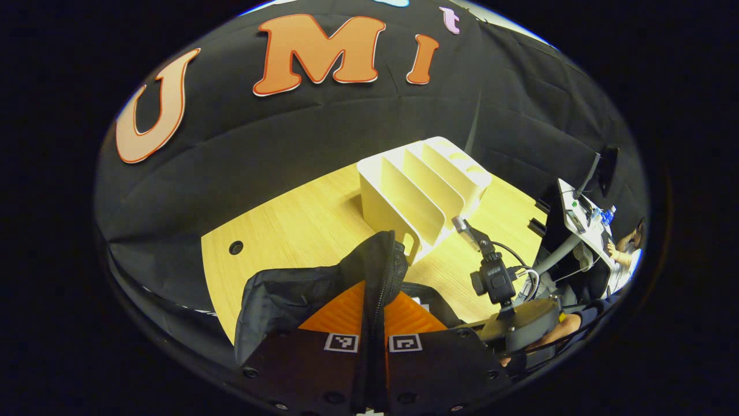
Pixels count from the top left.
The extra depth of the surface at (324, 200) over the surface at (281, 138) is 15 centimeters.
The extra depth of the surface at (421, 77) over the surface at (252, 292) is 21 centimeters.
The extra depth of the surface at (337, 212) over the surface at (276, 295) is 24 centimeters.
In camera coordinates, the surface at (510, 262) has a depth of 39 centimeters.
The segment joining the surface at (276, 295) and the surface at (252, 292) has a length of 6 centimeters.
Between the surface at (421, 77) and the surface at (510, 262), the distance is 79 centimeters.
